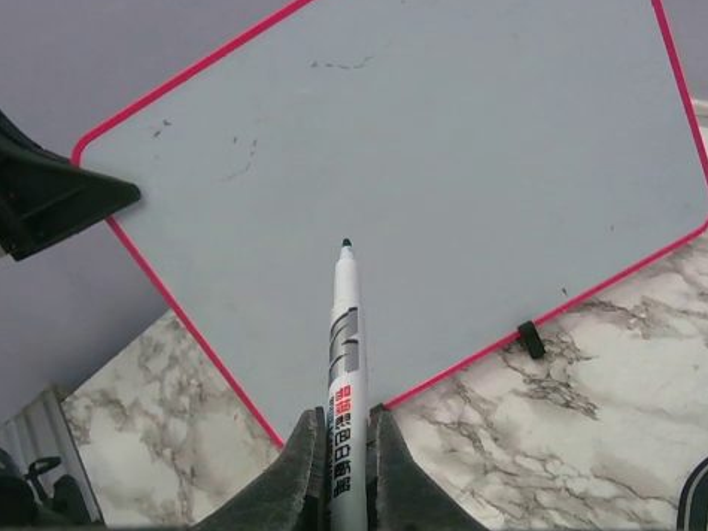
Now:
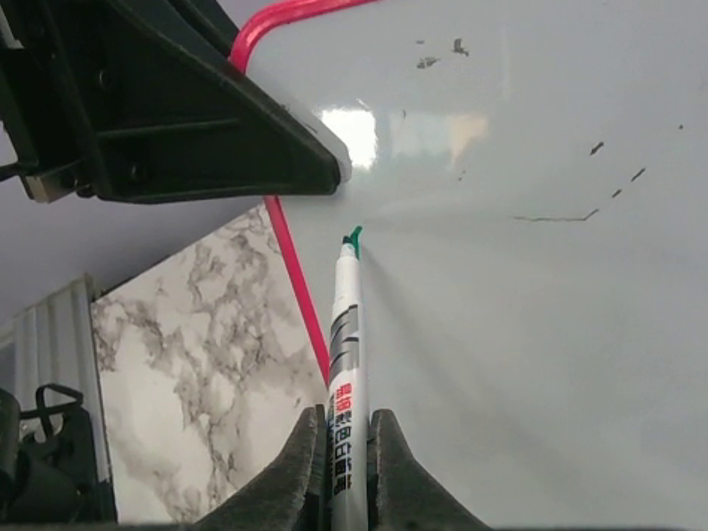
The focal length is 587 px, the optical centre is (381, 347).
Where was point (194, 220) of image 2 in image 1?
[133, 323]
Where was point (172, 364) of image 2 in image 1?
[135, 424]
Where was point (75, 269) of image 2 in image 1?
[43, 380]
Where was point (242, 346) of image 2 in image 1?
[187, 395]
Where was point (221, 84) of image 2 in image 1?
moved
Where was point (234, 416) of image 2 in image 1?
[190, 442]
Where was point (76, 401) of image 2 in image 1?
[63, 466]
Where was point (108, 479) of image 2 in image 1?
[99, 518]
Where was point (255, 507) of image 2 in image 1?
on the gripper
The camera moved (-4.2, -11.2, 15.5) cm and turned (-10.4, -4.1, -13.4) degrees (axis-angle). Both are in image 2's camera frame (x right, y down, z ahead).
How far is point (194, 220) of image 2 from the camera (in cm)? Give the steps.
Match in image 1: (133, 323)
Lens distortion: small
With the camera's turn undone = (133, 323) rotated by (10.4, 4.1, 13.4) degrees = (198, 164)
Parallax in y = 164 − 220 = -56 px
Pixels from centre = 164 − 347 = -183 px
Depth = (focal length × move down − pixels from centre × move ahead) ÷ parallax = (587 × (-11.2) − (-183) × 15.5) ÷ (-56) = (-6574.4 − (-2836.5)) ÷ (-56) = -3737.9 ÷ (-56) = 66.7 cm
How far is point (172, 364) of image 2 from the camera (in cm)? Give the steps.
Match in image 1: (135, 424)
Lens distortion: small
With the camera's turn undone = (135, 424) rotated by (10.4, 4.1, 13.4) degrees = (184, 265)
Parallax in y = 265 − 364 = -99 px
Pixels from centre = 265 − 347 = -82 px
Depth = (focal length × move down − pixels from centre × move ahead) ÷ parallax = (587 × (-11.2) − (-82) × 15.5) ÷ (-99) = (-6574.4 − (-1271)) ÷ (-99) = -5303.4 ÷ (-99) = 53.6 cm
